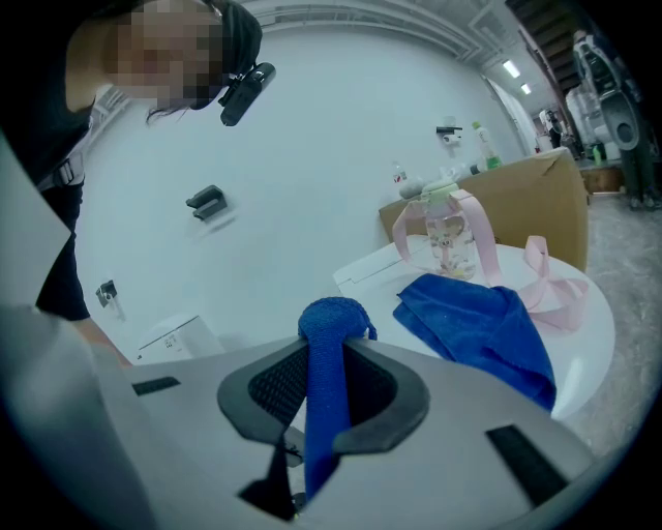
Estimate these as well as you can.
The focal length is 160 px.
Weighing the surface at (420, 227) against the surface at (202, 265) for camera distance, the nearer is the surface at (420, 227).
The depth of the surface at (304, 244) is 79 cm.
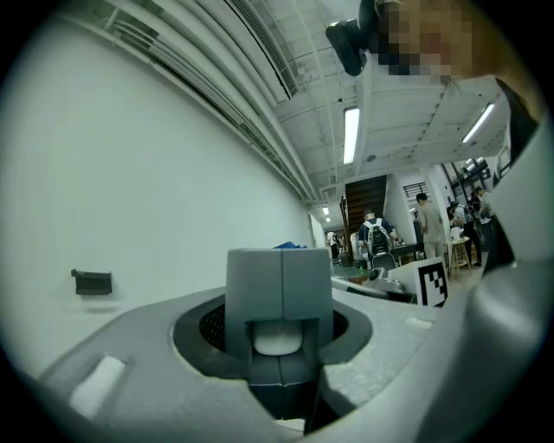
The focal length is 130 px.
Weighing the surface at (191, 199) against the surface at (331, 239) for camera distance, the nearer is the surface at (191, 199).
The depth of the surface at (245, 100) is 102 cm.
